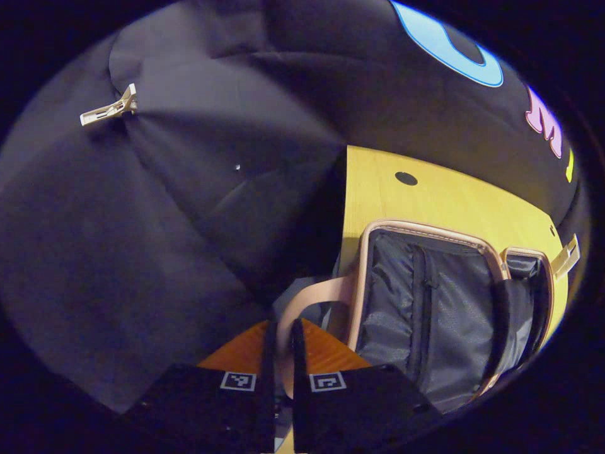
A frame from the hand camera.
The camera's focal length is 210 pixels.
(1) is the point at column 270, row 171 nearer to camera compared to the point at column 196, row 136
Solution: nope
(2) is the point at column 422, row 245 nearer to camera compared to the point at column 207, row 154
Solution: yep
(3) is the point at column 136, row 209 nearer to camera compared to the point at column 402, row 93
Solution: yep
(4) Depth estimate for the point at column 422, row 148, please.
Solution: 0.425 m
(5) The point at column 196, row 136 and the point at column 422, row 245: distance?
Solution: 0.389 m
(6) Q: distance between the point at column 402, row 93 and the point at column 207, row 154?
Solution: 0.420 m
